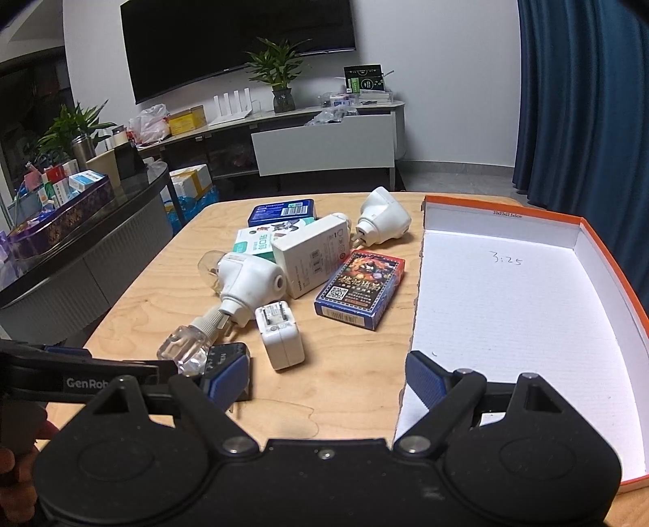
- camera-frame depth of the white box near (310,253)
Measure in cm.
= 27.5
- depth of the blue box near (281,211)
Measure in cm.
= 38.0
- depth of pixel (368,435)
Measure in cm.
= 17.6
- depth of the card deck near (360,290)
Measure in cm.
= 26.1
